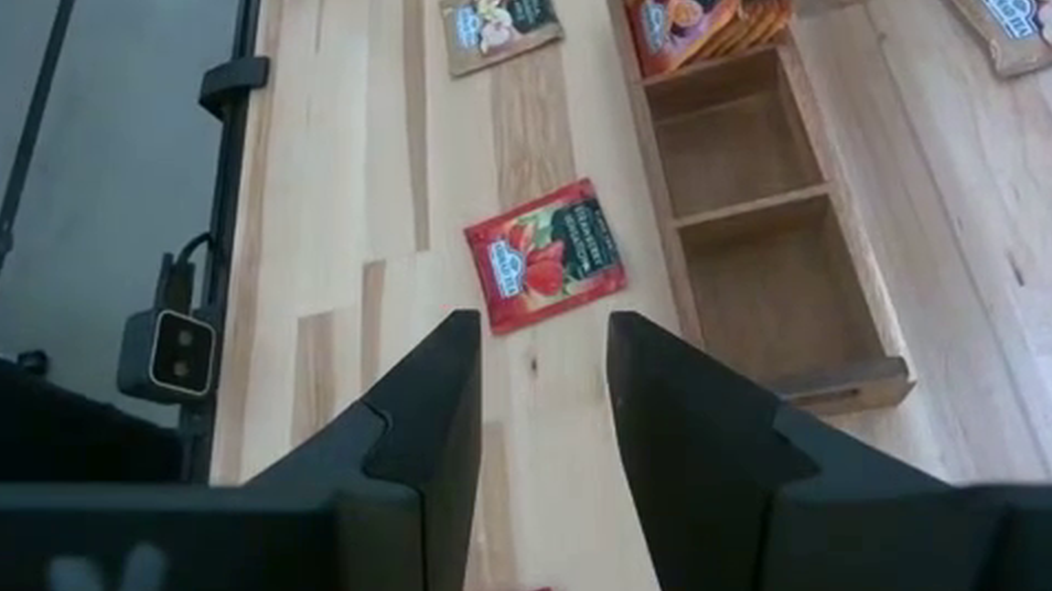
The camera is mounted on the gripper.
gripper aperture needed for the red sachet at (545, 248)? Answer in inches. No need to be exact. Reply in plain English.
The estimated width of the red sachet at (545, 248) is 3 in.
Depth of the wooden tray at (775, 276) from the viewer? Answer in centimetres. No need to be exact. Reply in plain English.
The estimated depth of the wooden tray at (775, 276) from the camera is 33 cm.
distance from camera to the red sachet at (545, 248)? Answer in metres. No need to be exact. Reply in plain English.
Relative to the camera, the red sachet at (545, 248) sits at a depth of 0.38 m.
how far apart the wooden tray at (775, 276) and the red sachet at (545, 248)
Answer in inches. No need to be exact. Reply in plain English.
From the wooden tray at (775, 276) to the red sachet at (545, 248) it is 4 in.
